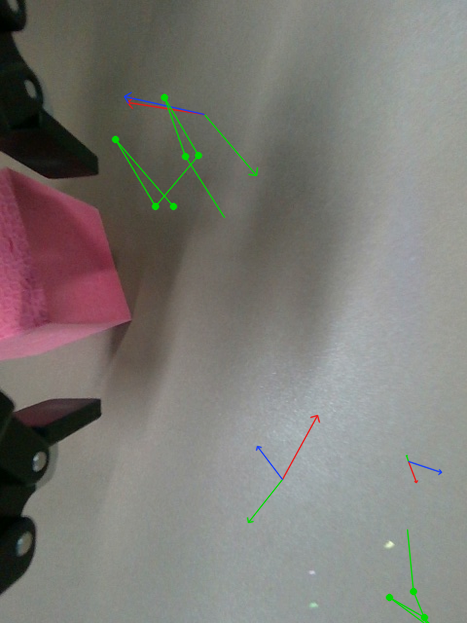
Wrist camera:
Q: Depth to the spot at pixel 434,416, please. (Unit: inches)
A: Roughly 5.8 inches from the viewpoint.
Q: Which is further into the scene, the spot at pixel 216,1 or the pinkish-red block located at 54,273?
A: Farther: the spot at pixel 216,1
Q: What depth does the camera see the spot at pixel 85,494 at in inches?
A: It's about 7.2 inches away.
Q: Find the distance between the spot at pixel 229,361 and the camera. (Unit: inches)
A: Maybe 6.6 inches.
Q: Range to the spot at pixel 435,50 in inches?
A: 5.9 inches.
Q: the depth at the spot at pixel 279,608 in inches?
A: Maybe 6.3 inches.
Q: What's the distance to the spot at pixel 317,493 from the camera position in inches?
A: The camera is 6.2 inches from the spot at pixel 317,493.
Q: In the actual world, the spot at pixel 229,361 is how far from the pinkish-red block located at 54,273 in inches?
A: Approximately 3.1 inches.
